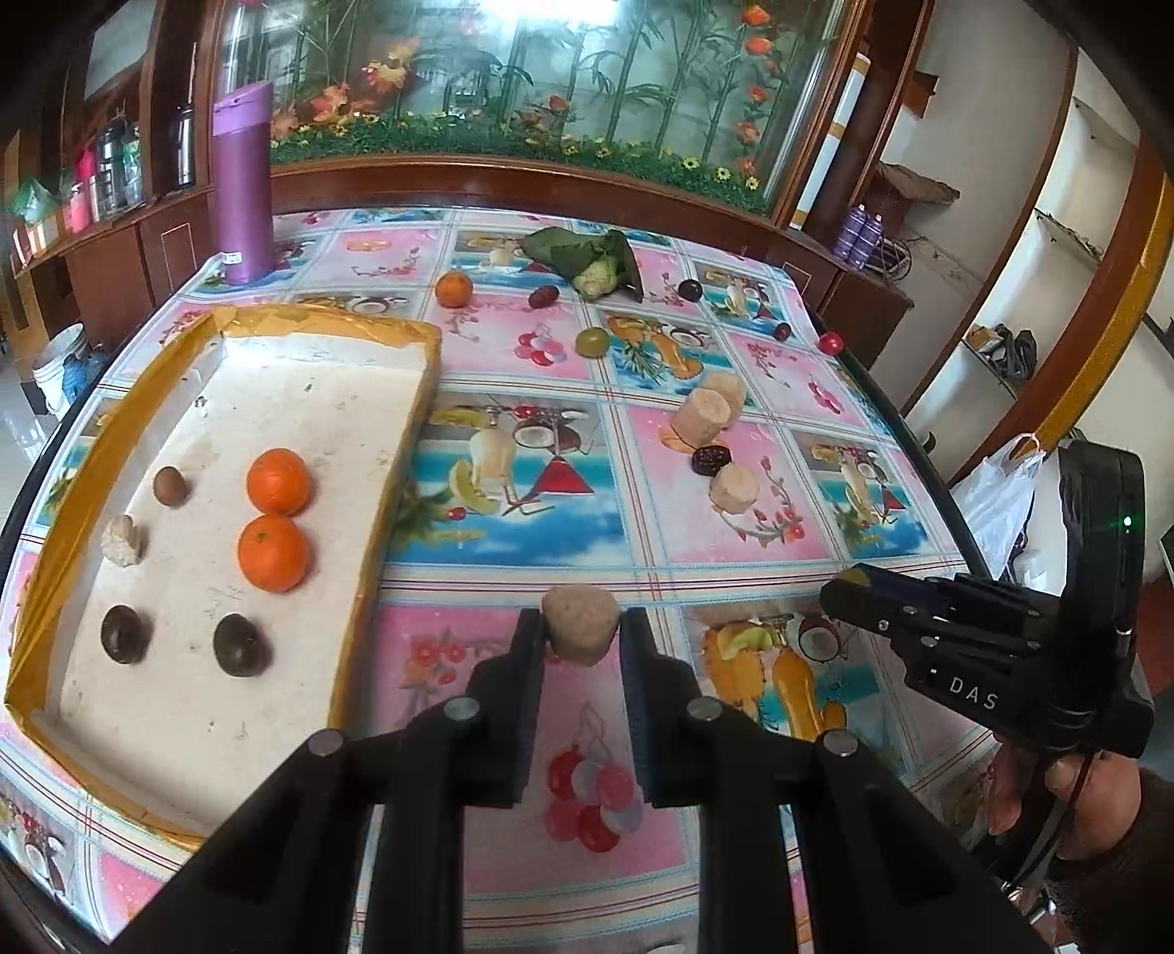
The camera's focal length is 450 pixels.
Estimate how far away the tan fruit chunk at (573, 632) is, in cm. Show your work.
Actual size ≈ 2.2 cm
Endpoints: (564, 659), (589, 585)
Size in the image = √((589 - 564)² + (659 - 585)²) = 78 px
Distance = focal length · actual size / size in the image = 450 · 2.2 / 78 = 12.7 cm
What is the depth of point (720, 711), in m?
0.077
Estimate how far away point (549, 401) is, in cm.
29.3
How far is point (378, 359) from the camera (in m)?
0.269
